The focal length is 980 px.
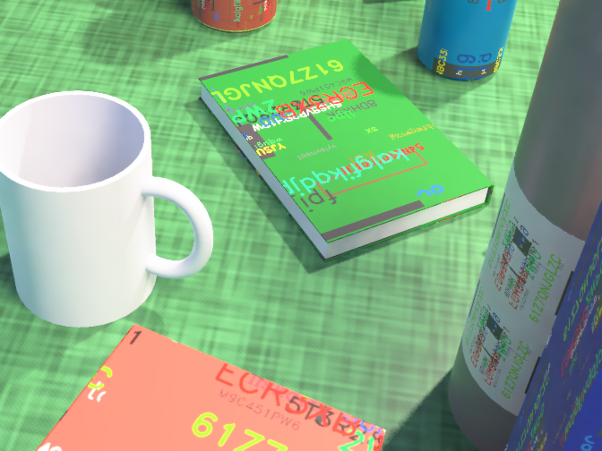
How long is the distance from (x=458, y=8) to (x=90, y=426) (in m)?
0.50

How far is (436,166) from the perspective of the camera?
2.030ft

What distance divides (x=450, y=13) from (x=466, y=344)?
28.6 cm

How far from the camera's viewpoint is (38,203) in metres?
0.47

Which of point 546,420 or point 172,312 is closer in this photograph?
point 546,420

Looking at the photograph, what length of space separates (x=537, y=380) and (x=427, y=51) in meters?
0.36

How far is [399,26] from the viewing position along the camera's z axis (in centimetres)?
76.5

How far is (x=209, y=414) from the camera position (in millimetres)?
241

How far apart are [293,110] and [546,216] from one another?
29.2 cm

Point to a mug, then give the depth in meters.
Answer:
(91, 227), 0.479 meters

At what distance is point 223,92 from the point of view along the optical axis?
2.163 feet

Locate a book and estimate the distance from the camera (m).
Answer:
[342,148], 0.626 m

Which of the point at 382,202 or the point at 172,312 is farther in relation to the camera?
the point at 382,202

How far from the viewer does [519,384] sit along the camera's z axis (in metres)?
0.45

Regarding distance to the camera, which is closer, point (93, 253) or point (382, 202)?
point (93, 253)

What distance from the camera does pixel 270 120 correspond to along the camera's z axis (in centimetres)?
64.1

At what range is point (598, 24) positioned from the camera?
0.34 meters

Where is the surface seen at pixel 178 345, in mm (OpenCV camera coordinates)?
(-32, 32, 256)

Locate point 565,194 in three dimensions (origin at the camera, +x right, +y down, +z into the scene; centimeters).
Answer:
(10.0, -1.2, 37.3)
